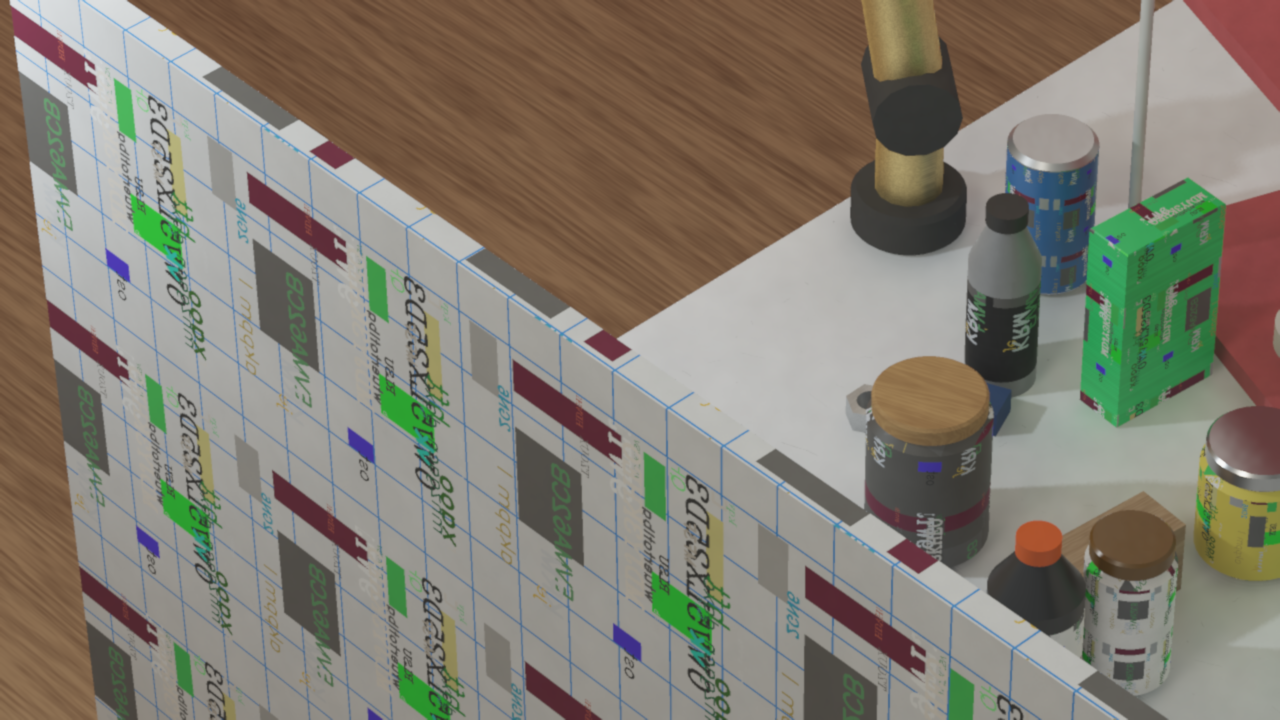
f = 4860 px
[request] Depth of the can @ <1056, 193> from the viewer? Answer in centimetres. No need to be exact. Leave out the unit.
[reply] 347
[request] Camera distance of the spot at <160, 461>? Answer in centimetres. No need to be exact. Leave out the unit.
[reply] 306
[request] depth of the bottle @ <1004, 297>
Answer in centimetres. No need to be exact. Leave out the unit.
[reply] 339
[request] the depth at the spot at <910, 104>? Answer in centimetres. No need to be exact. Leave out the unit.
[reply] 348
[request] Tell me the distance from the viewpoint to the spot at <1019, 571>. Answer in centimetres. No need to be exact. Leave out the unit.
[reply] 313
